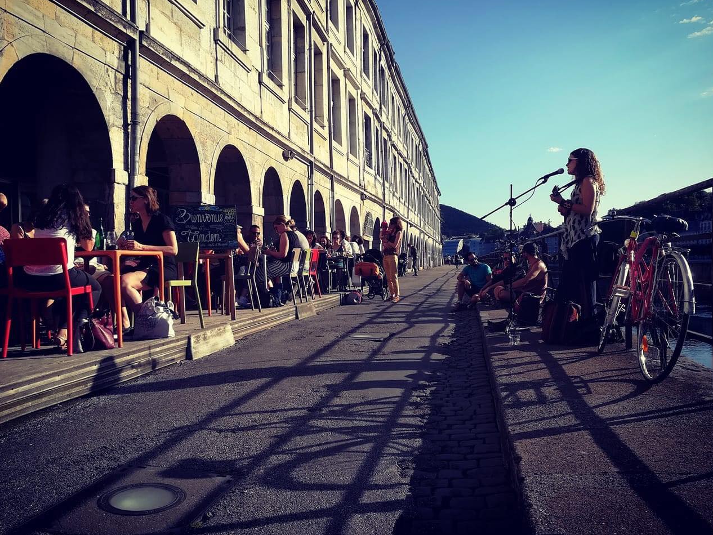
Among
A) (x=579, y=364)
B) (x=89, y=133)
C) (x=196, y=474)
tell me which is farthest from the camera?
(x=89, y=133)

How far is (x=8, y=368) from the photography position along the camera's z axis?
436 cm

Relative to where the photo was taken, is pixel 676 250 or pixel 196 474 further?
pixel 676 250

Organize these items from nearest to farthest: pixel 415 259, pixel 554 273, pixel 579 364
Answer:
pixel 579 364
pixel 554 273
pixel 415 259

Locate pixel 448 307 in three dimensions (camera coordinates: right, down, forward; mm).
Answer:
(1865, 807, 11961)

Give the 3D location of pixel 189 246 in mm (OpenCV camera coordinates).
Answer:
(-2056, -261, 7235)

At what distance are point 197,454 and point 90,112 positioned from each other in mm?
6530

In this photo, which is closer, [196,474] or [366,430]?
[196,474]

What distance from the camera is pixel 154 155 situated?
12113 mm

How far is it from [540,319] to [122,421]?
17.0 ft

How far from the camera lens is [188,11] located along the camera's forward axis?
10.4 meters

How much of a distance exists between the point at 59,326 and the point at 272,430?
297cm

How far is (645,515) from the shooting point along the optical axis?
1961 mm

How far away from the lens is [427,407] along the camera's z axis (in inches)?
163

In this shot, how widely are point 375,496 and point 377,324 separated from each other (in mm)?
6421

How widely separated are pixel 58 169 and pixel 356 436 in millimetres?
6842

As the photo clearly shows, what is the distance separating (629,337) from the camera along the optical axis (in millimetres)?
5105

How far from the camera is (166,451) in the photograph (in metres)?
3.21

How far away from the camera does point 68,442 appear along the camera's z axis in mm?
3382

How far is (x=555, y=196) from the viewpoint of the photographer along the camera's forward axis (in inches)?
222

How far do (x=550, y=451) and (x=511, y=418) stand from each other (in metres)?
0.60

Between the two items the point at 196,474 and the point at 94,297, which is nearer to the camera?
the point at 196,474

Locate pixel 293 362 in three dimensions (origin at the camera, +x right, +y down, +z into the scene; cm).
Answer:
(-62, 93, 578)
